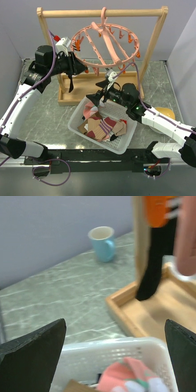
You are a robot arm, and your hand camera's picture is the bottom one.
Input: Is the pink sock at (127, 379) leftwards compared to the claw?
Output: No
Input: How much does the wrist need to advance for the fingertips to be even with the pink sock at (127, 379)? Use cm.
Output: 1.8
